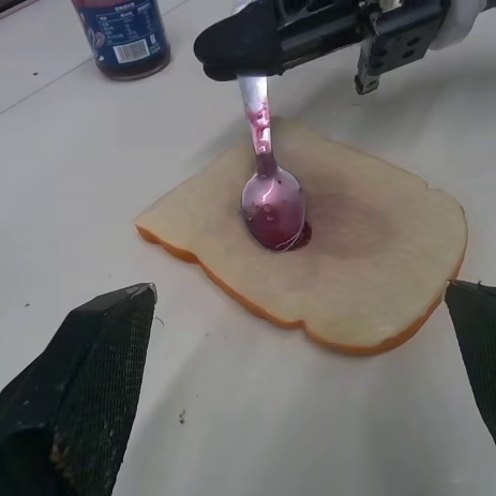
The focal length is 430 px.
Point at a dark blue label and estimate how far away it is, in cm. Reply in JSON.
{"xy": [124, 32], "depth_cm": 28.6}
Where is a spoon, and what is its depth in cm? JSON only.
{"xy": [272, 200], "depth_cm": 18.0}
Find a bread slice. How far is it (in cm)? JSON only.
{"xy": [379, 259], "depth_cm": 17.4}
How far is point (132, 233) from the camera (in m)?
0.213
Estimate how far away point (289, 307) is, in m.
0.164
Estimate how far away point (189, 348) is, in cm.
16.8
